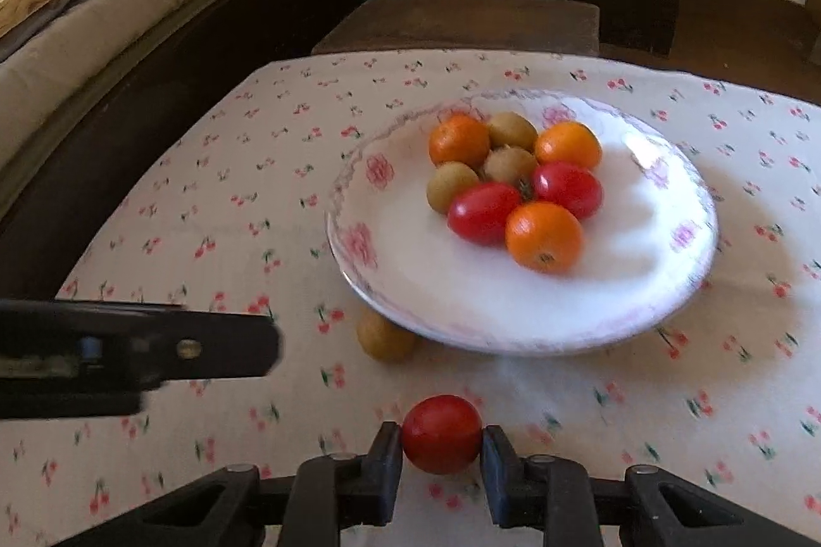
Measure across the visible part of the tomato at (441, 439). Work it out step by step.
True size ≈ 2.4 cm
Endpoints: (441, 395), (441, 474)
Size in the image = 474 − 395 = 79 px
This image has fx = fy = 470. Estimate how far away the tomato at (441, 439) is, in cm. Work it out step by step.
Depth = focal length × true size / size in the image = 470 × 2.4 / 79 = 14.3 cm
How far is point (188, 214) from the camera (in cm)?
27.4
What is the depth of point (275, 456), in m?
0.186
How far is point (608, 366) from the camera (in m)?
0.191
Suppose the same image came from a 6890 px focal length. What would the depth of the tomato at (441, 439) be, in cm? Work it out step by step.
Depth = focal length × true size / size in the image = 6890 × 2.4 / 79 = 209.3 cm
